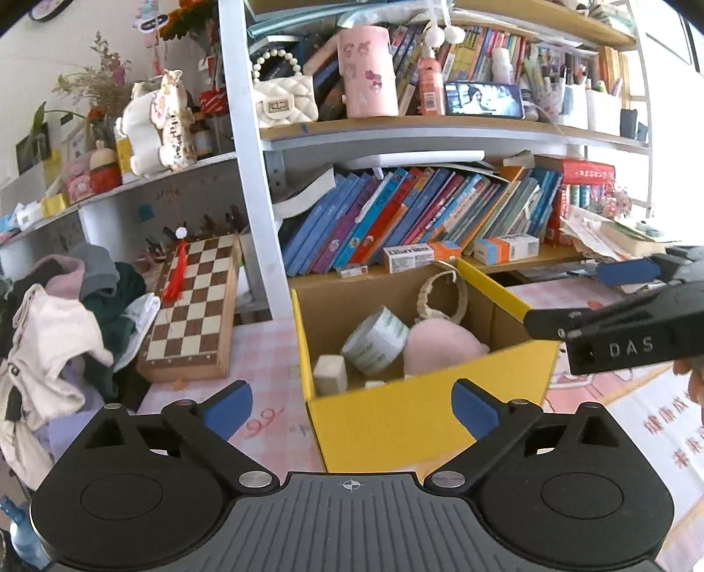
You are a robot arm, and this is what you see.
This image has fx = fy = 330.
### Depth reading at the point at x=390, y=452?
The camera is 27.3 centimeters from the point at x=390, y=452.

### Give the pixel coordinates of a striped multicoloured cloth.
I don't see a striped multicoloured cloth.

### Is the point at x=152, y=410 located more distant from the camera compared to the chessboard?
nope

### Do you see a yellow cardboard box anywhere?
yep

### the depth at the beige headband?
Close to 45.9 centimeters.

